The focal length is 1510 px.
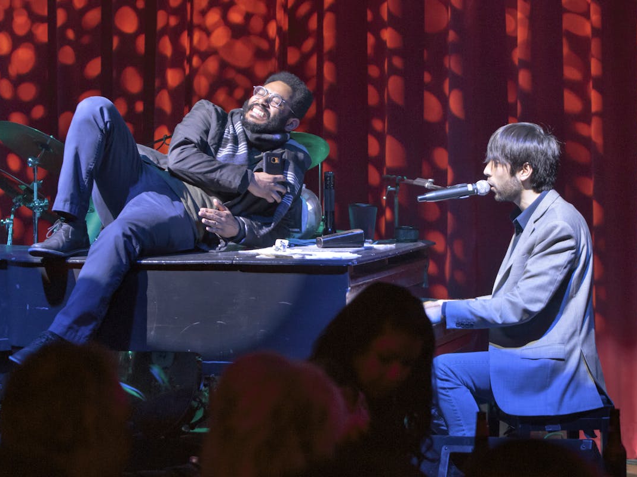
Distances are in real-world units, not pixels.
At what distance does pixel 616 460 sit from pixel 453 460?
0.95 ft

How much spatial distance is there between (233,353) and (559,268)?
954 mm

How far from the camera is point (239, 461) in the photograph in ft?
5.70

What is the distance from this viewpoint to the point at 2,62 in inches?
291

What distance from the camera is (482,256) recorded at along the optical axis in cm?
678

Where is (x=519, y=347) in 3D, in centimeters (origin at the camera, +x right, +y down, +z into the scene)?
(55, 30, 415)

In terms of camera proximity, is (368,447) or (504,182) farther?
(504,182)

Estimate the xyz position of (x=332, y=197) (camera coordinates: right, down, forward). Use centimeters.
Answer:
(6, -16, 586)

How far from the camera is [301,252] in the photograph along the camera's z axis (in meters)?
4.68

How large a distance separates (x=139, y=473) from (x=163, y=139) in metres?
3.95

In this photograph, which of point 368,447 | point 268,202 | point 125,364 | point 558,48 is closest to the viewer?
point 368,447

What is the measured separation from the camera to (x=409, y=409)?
9.60 ft

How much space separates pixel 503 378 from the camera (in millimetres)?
4100

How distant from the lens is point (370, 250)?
16.4 feet

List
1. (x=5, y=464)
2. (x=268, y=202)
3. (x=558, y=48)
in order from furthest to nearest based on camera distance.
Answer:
(x=558, y=48)
(x=268, y=202)
(x=5, y=464)

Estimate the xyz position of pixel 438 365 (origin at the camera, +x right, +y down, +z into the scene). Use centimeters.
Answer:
(36, 38, 450)

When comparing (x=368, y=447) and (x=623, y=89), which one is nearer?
(x=368, y=447)

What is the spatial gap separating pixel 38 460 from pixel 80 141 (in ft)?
10.2

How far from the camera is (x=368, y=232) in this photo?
605cm

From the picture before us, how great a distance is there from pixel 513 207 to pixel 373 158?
916mm

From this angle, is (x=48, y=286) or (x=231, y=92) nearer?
(x=48, y=286)

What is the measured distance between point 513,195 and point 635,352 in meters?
2.01

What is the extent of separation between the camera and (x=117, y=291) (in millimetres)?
4486
